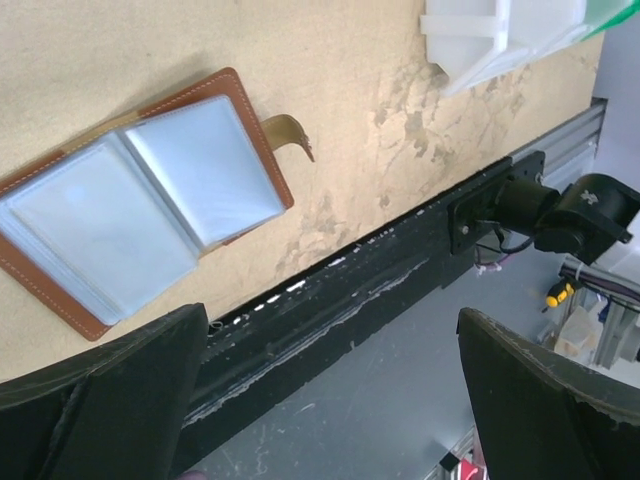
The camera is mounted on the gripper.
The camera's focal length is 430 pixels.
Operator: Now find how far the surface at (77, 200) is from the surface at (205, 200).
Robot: 70 mm
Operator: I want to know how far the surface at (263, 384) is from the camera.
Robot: 378 mm
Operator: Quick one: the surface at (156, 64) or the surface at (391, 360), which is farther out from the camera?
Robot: the surface at (391, 360)
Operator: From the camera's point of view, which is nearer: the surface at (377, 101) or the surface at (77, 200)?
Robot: the surface at (77, 200)
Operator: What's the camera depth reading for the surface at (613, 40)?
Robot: 586 mm
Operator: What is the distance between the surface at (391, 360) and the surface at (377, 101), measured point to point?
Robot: 301 mm
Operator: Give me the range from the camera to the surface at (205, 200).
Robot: 277 mm
